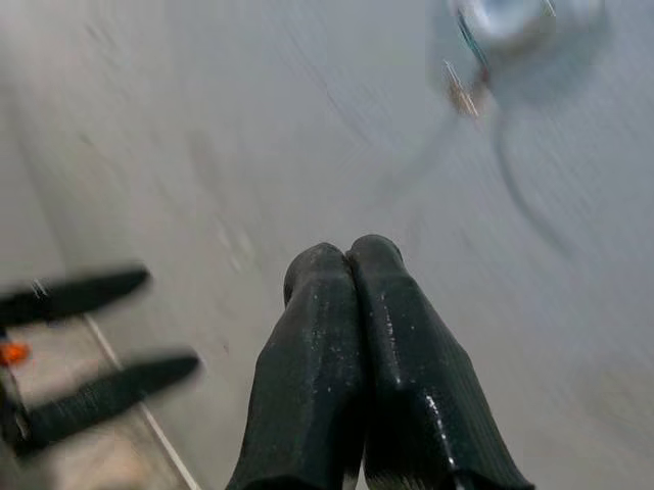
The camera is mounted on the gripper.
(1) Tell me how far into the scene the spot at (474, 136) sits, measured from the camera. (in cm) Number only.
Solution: 15.6
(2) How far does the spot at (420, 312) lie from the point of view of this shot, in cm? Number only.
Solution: 6.7
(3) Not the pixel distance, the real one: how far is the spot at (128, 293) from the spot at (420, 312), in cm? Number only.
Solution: 22.8
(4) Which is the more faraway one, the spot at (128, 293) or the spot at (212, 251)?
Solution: spot at (212, 251)
